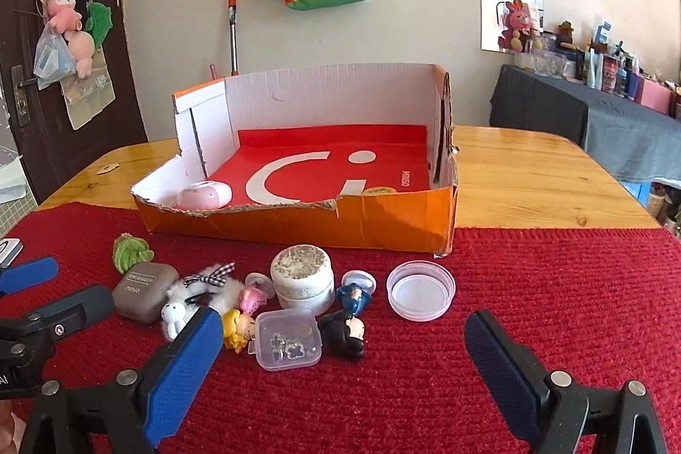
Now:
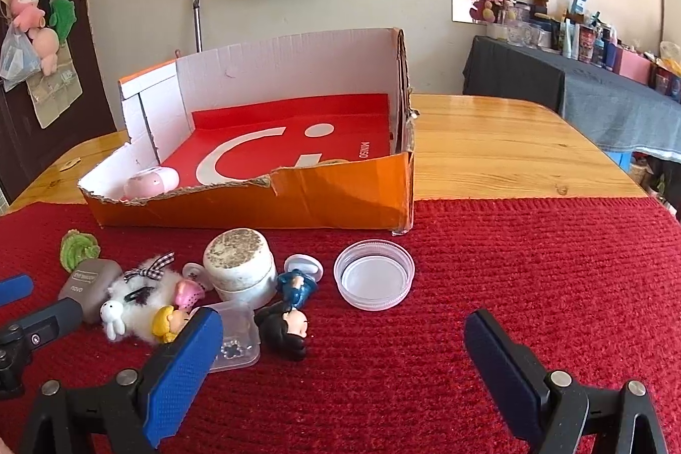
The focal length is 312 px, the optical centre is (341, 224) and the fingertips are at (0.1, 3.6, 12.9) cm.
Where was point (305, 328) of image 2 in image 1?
[362, 334]
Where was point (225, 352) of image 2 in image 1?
[288, 353]
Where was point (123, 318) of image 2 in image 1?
[185, 319]
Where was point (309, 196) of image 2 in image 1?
[366, 220]
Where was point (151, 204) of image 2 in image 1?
[214, 216]
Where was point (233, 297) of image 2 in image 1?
[296, 305]
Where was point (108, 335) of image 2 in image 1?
[168, 334]
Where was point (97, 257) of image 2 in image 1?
[150, 260]
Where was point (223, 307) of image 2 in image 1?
[284, 313]
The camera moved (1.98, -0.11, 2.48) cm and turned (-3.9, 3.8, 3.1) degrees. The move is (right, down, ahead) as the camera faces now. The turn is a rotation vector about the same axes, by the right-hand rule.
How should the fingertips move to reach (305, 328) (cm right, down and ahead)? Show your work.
Same point in image 1: (362, 334)
Lens distortion: too large to triangulate
Depth by eye ≈ 13.6 cm
Right of the camera ≈ -1.6 cm
Down from the camera ≈ 4.7 cm
From the fingertips = (right, down, depth) - fingertips = (-1.6, 4.7, 13.6) - (0.1, 3.6, 12.9) = (-1.7, 1.1, 0.7) cm
Between the fingers? maybe
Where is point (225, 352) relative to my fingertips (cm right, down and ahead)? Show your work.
Same point in image 1: (288, 353)
Lens distortion: too large to triangulate
Depth by eye ≈ 12.7 cm
Right of the camera ≈ -5.3 cm
Down from the camera ≈ 5.8 cm
From the fingertips = (right, down, depth) - fingertips = (-5.3, 5.8, 12.7) - (0.1, 3.6, 12.9) = (-5.4, 2.2, -0.2) cm
Between the fingers? no
